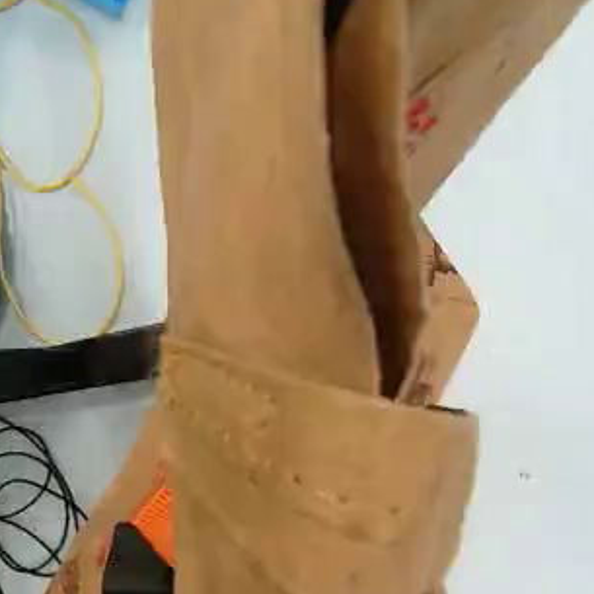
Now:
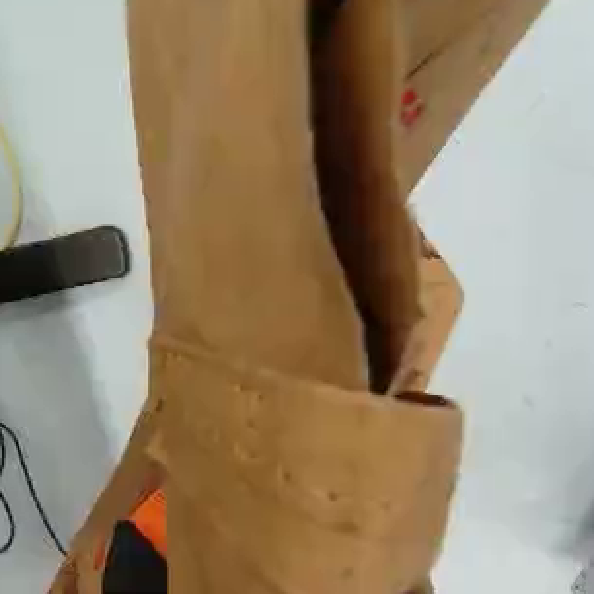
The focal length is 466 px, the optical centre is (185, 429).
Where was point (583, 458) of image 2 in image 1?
out of view
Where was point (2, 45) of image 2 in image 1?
[119, 142]
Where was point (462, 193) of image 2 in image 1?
out of view
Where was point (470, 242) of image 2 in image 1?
out of view
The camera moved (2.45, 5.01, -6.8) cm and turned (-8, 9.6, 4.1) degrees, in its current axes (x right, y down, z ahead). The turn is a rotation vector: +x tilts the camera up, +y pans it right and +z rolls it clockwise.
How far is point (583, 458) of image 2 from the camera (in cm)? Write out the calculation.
In image 1: out of view, so can't triangulate
Depth ≈ 59.8 cm
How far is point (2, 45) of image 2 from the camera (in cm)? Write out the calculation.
In image 1: (119, 142)
Lens distortion: too large to triangulate
Depth ≈ 59.5 cm
